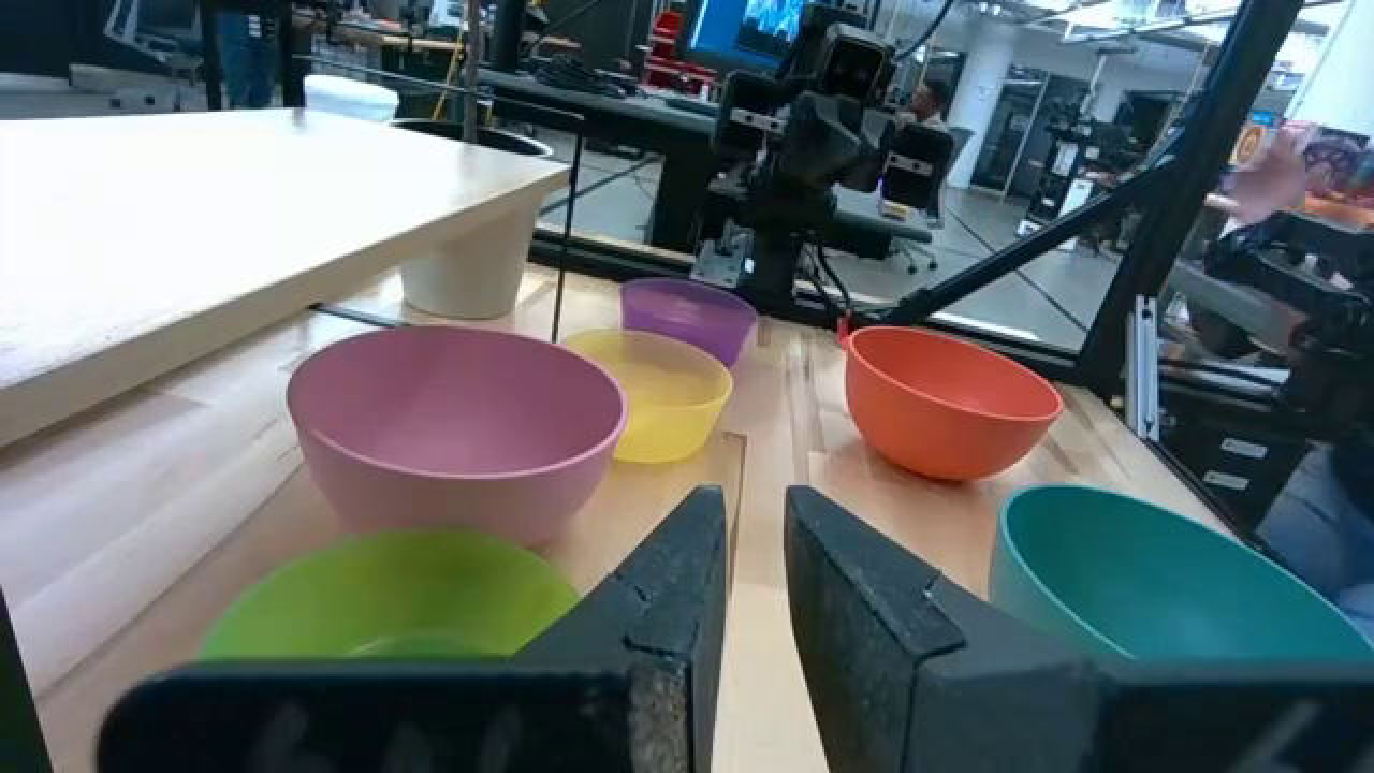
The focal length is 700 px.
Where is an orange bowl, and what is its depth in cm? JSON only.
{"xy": [952, 409], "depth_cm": 42.2}
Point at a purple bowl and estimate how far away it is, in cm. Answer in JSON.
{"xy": [679, 310], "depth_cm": 64.4}
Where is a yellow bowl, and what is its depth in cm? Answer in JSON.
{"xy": [675, 378], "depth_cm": 49.8}
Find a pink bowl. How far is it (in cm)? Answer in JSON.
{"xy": [460, 419], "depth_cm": 38.3}
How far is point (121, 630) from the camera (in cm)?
25.6
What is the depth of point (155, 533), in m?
0.301
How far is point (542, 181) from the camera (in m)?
0.416
